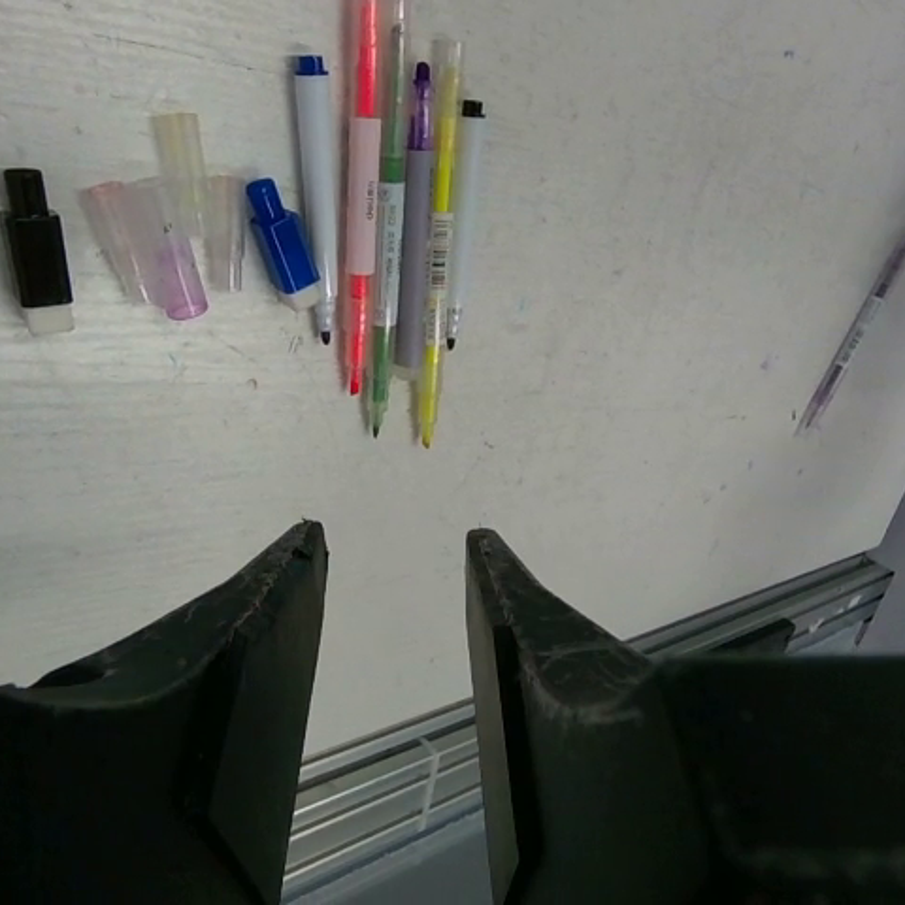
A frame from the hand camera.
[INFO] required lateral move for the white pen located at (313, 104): left
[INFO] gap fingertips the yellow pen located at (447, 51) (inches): 7
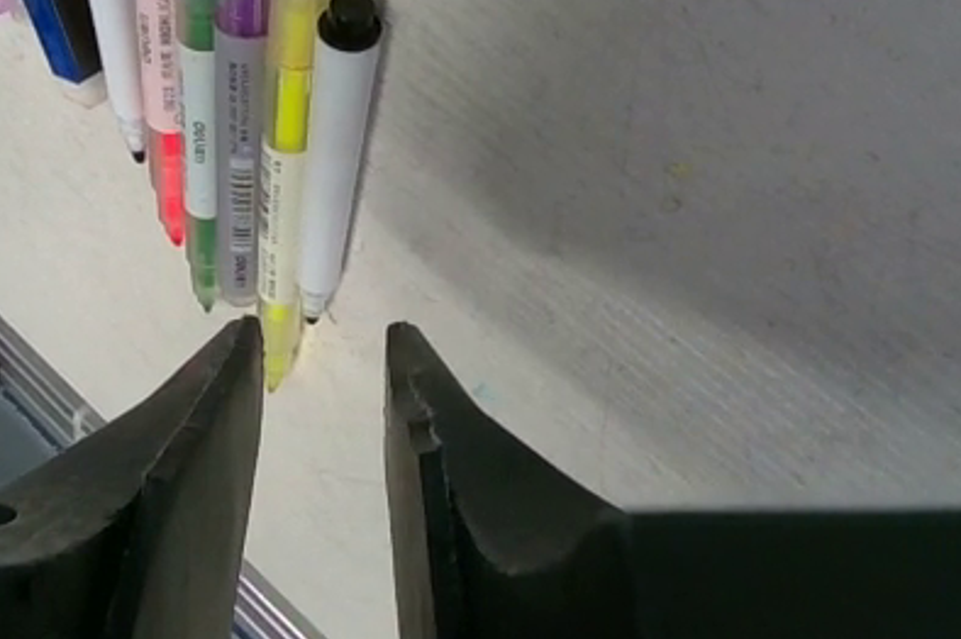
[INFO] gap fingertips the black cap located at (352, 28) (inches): 2
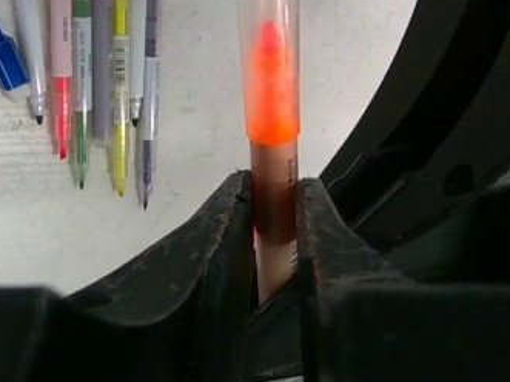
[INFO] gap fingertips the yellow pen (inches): 8
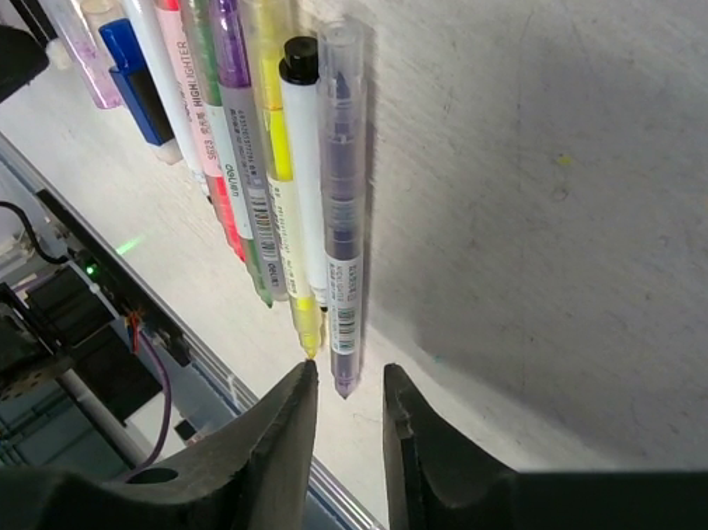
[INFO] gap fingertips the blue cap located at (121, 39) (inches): 4
